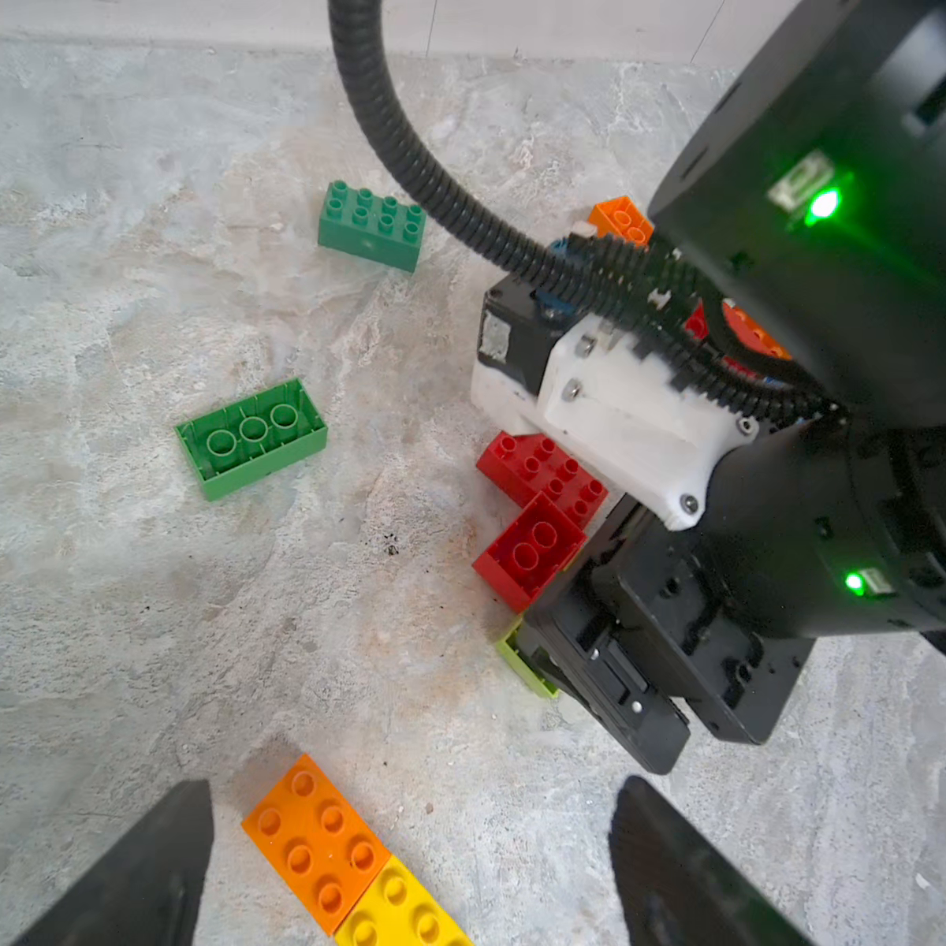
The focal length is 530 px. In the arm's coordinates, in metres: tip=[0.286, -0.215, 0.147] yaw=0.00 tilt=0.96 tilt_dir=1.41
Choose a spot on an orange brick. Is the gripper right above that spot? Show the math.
Orange brick: at (325, 852)
Spot straight below the gripper: (343, 790)
Error right in the image: about -0.006 m
Error up in the image: about -0.019 m
Image right, in the arm's axes = (cos(yaw), sin(yaw)) = (cos(0.00), sin(0.00)) = (1.000, 0.000)
Image up, in the arm's axes = (-sin(yaw), cos(yaw)) = (0.000, 1.000)
Move = error right * image right + error up * image up = -0.006 * (1.000, 0.000) + (-0.019) * (0.000, 1.000) = (-0.006, -0.019) m
Goal = tip + move = (0.286, -0.215) + (-0.006, -0.019) = (0.280, -0.234) m
Length of the move = sqrt((-0.006)^2 + (-0.019)^2) = 0.01992 m
Lined up (within 0.02 m)? 0.01992 < 0.02, so yes
